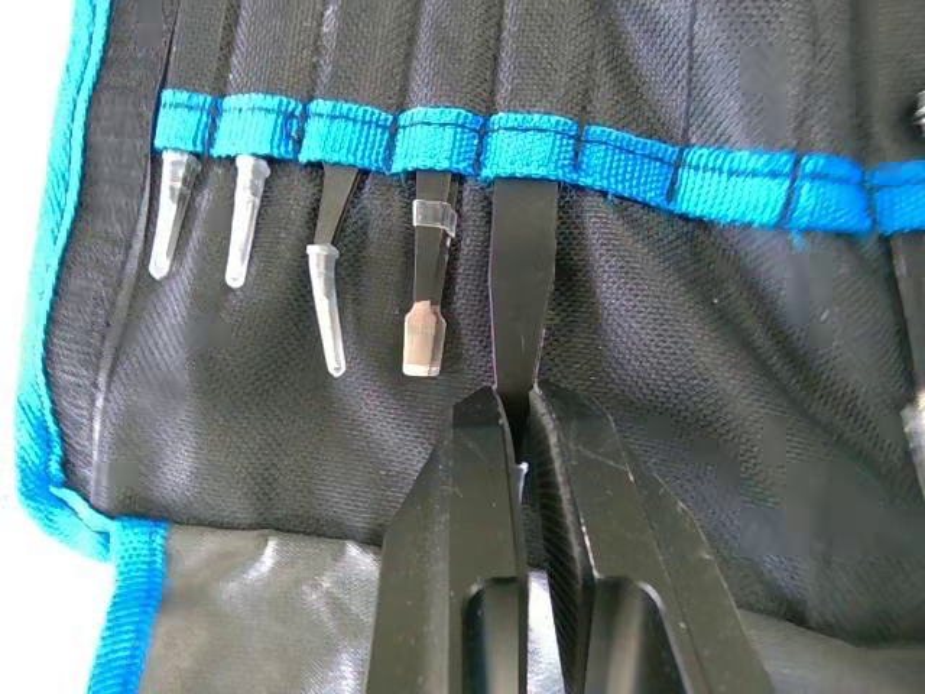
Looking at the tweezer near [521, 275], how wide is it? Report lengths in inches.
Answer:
0.4 in
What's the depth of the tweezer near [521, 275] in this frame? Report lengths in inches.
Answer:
4.1 in
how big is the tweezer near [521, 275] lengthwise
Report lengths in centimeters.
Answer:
4.5 cm
